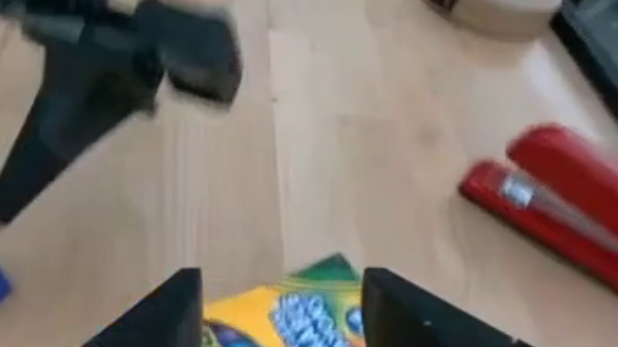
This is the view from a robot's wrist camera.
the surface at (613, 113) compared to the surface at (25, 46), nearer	the surface at (25, 46)
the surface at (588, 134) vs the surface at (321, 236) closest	the surface at (321, 236)
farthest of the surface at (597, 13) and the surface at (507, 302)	the surface at (597, 13)
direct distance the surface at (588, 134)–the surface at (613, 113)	5.1 cm
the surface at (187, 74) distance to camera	20.0 cm
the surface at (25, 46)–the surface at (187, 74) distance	23.0 cm
